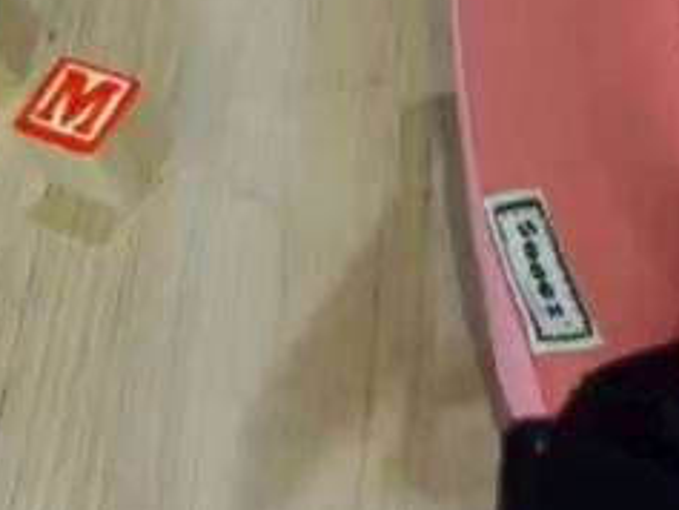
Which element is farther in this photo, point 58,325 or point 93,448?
point 58,325

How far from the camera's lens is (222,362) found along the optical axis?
0.307 metres

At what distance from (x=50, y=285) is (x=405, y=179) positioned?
0.112m

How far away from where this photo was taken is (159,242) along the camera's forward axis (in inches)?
13.01

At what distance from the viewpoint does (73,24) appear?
0.381 meters

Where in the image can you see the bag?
(614,32)

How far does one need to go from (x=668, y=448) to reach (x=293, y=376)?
181 millimetres

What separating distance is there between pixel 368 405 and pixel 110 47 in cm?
16.3

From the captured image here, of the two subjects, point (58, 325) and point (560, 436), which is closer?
point (560, 436)

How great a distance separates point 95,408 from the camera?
30.7 cm

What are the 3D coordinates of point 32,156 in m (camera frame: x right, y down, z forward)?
(-0.098, -0.032, 0.355)

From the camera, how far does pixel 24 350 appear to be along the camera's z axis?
320 mm

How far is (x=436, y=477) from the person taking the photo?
0.278 meters

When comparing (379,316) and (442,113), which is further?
(442,113)

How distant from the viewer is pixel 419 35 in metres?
0.352

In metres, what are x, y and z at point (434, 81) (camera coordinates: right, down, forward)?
(0.031, -0.057, 0.342)

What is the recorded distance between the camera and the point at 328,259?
12.48 inches

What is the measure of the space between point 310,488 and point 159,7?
0.185m
